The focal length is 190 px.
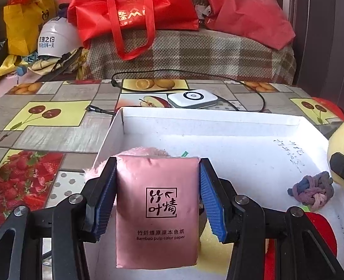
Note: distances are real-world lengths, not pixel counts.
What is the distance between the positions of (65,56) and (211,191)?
0.694 metres

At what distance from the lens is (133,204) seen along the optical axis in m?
0.099

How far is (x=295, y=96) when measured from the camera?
1.456 feet

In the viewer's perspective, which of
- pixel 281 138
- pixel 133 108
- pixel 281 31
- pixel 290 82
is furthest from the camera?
pixel 290 82

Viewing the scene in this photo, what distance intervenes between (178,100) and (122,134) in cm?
14.9

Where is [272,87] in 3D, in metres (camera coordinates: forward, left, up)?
(0.483, -0.289, 0.139)

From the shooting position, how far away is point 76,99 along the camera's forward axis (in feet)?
1.204

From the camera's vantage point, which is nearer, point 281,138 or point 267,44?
point 281,138

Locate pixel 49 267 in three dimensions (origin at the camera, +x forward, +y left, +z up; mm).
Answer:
(112, 98, -111)

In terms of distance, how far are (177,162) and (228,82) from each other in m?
0.446

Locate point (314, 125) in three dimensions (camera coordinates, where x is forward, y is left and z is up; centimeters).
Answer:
(33.8, -31.1, 2.0)

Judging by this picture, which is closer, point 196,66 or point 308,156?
point 308,156

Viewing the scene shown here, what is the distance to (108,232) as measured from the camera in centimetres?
14.9

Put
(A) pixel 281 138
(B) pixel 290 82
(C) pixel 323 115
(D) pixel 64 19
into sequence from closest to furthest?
(A) pixel 281 138, (C) pixel 323 115, (D) pixel 64 19, (B) pixel 290 82

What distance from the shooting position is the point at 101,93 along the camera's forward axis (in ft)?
1.297

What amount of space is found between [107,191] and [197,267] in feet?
0.338

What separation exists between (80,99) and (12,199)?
0.265 metres

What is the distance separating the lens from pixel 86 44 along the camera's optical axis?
1.636 feet

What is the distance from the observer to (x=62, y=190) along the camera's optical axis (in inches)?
7.22

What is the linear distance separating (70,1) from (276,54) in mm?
727

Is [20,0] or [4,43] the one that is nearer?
[20,0]

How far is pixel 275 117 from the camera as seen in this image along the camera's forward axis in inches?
10.82

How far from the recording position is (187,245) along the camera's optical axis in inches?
4.00
